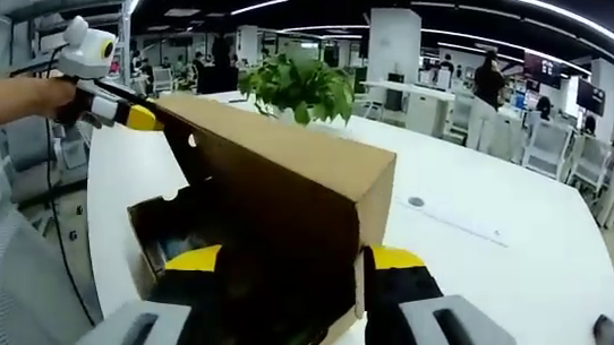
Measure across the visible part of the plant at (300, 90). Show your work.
Actual span ≈ 35.5 cm
Edges: (241, 80), (352, 100)
Apparent span = √((352 - 241)² + (100 - 80)²) = 113 px
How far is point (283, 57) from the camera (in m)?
0.723
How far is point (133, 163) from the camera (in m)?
0.598
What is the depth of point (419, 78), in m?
5.032
